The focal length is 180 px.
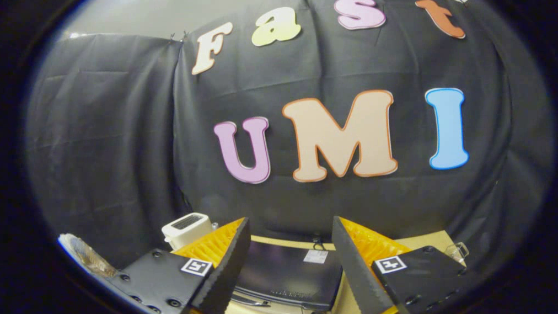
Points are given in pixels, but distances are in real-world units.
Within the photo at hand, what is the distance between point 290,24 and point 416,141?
669 mm

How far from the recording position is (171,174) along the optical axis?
91.0 cm

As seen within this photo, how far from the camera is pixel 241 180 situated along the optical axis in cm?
76.2

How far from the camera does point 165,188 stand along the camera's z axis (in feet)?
2.84

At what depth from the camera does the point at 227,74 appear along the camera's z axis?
2.247ft

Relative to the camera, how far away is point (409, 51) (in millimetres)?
372

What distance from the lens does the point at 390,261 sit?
0.204 ft

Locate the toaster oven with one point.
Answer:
[290, 276]

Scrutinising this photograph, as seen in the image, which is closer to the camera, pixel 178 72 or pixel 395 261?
pixel 395 261

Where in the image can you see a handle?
(250, 302)

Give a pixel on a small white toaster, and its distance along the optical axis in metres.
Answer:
(186, 228), 0.566 metres

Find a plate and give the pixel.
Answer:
(85, 254)

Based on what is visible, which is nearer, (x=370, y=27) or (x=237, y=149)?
(x=370, y=27)

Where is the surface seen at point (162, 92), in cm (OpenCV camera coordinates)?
(-70.8, -41.9, 85.1)

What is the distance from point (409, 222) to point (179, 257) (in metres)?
0.70

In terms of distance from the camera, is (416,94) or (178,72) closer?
(416,94)

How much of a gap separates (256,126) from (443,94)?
0.68 m

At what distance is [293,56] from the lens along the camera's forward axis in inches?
21.48

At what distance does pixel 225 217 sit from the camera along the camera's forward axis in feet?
2.83

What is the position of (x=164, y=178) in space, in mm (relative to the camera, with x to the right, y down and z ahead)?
(-647, 145, 868)

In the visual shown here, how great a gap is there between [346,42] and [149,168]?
1123 mm

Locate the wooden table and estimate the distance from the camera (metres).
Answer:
(432, 239), 0.421 metres
